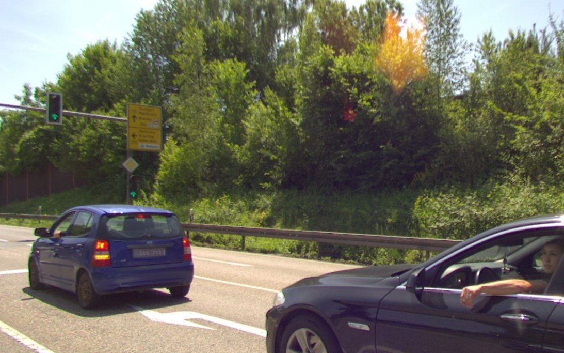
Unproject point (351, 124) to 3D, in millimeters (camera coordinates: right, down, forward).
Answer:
(2600, -1862, 18925)

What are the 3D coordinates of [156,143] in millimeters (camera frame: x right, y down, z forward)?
(-6288, -1590, 27595)

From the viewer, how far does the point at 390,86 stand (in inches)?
723

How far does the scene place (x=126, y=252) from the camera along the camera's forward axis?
768 cm

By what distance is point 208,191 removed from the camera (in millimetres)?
28014

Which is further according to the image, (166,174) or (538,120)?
(166,174)

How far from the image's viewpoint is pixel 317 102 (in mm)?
20239

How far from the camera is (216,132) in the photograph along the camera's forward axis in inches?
1258

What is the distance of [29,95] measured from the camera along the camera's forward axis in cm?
5565

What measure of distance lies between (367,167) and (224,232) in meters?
5.82

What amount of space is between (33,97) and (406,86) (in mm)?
48833

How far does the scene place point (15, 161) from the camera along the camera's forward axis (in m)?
51.8

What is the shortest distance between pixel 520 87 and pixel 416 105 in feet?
13.0

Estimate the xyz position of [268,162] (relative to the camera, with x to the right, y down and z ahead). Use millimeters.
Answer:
(-578, -642, 24343)

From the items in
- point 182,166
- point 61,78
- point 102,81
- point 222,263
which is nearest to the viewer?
point 222,263

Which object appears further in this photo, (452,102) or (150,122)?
(150,122)

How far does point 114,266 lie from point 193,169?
76.9 feet

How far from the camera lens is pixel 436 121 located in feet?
60.4

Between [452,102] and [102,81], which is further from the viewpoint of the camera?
[102,81]

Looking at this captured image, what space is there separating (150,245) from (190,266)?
0.69 m

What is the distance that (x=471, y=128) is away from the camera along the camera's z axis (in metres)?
16.8

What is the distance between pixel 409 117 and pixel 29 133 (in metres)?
45.1

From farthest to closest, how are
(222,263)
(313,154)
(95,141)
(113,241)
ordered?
(95,141)
(313,154)
(222,263)
(113,241)
